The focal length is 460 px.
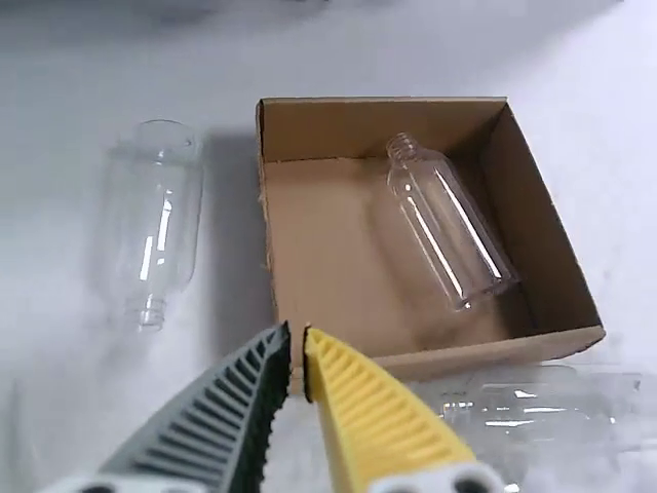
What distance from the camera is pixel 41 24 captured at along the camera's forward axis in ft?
1.06

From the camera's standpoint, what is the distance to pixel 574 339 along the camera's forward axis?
0.22m

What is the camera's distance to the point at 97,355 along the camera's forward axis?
0.755 ft

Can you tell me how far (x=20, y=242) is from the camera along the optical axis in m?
0.25

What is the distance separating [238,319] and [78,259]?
9.3cm

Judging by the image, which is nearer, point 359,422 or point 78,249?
point 359,422

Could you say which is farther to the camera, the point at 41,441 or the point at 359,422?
the point at 41,441

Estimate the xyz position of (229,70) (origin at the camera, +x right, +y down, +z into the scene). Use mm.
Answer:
(-71, -125, 326)

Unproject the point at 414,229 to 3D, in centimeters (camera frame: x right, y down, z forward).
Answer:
(5.2, -1.2, 28.8)

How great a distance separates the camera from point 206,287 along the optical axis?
253mm

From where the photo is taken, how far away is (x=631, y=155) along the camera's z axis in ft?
1.12

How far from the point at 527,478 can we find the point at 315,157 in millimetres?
215

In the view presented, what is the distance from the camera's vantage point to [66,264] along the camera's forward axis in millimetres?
249

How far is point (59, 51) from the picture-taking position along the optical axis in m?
0.31

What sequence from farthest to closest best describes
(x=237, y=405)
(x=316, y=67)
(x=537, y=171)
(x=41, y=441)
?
(x=316, y=67) > (x=537, y=171) > (x=41, y=441) > (x=237, y=405)

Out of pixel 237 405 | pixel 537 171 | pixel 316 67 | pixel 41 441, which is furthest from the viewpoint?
pixel 316 67

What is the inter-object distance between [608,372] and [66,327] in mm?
294

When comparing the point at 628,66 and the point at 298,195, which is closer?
the point at 298,195

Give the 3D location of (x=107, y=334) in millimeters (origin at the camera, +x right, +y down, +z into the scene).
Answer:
(-113, 43, 235)

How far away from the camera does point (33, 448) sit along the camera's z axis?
209 mm

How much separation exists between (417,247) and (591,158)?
158 mm

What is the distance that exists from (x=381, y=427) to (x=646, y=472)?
0.757 ft

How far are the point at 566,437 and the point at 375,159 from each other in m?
0.19
